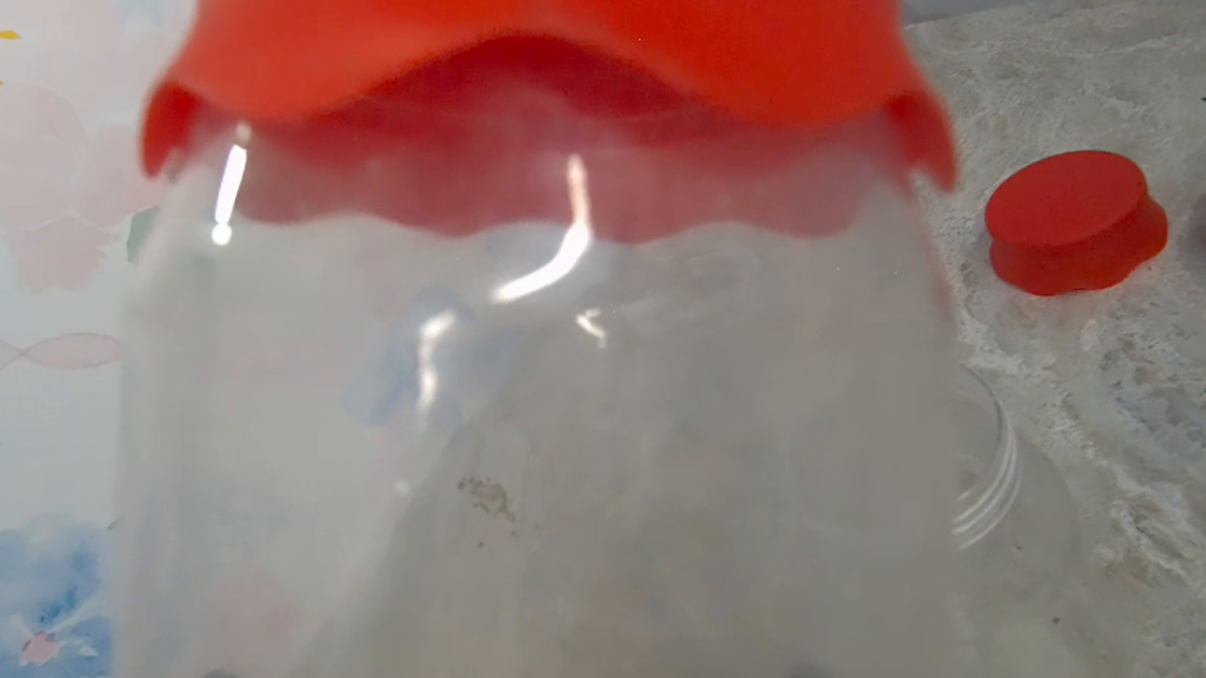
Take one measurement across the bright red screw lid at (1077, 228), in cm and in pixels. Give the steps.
Real span ≈ 6.7 cm
Edges: (1067, 154), (1086, 290)
Apparent span = √((1086 - 1067)² + (290 - 154)²) = 137 px
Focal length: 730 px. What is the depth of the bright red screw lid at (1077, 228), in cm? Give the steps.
Distance = focal length × real span / apparent span = 730 × 6.7 / 137 = 35.7 cm
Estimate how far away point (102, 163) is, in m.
0.484
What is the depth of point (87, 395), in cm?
49.4
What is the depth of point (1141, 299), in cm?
32.6
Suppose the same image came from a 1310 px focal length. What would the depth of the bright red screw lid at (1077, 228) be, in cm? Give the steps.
Distance = focal length × real span / apparent span = 1310 × 6.7 / 137 = 64.1 cm
